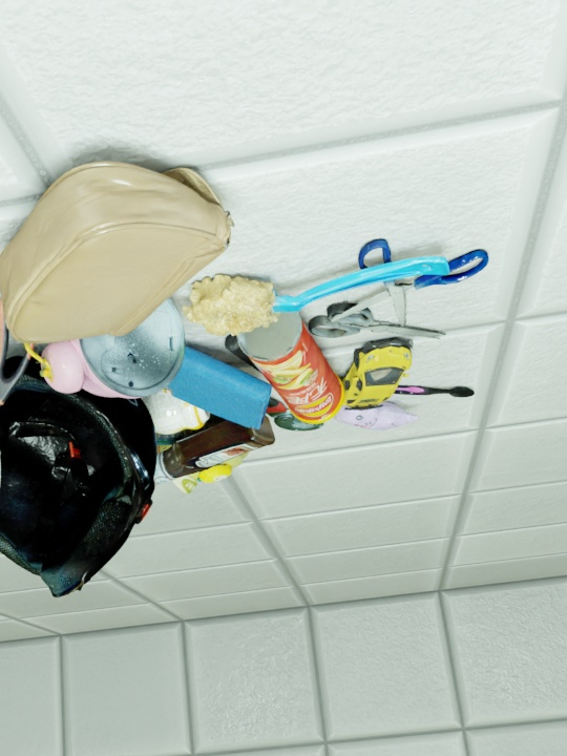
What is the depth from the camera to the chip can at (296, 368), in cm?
106.2
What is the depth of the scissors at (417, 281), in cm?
95.2
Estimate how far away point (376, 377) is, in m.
1.137
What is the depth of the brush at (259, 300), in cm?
91.7
